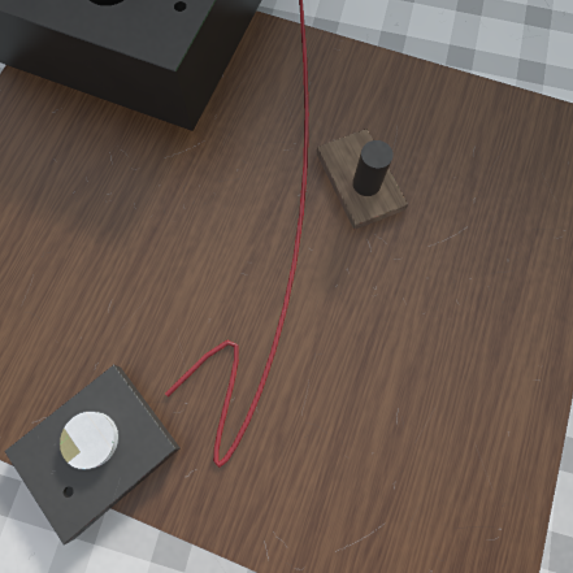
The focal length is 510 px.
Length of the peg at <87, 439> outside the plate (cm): 0.7
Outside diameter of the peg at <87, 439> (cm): 2.8
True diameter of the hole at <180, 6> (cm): 0.8
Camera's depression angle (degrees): 74
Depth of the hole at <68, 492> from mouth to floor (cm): 0.4
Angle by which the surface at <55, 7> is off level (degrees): 0
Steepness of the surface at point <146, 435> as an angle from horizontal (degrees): 0
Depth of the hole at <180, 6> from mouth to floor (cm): 0.5
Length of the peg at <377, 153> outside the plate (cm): 3.7
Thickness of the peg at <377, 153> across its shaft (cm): 1.8
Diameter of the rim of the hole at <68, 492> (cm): 0.5
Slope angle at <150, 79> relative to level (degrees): 90
